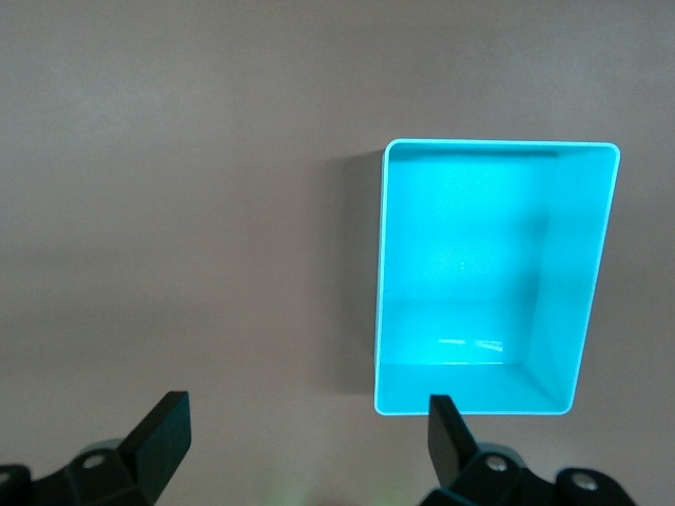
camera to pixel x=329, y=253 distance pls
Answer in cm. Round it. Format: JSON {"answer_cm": 54}
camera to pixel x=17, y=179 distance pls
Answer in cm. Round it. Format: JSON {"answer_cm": 51}
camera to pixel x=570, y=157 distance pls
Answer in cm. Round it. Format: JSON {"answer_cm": 48}
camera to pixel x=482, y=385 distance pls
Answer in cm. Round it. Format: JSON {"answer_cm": 55}
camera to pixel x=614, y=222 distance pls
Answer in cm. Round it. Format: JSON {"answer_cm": 53}
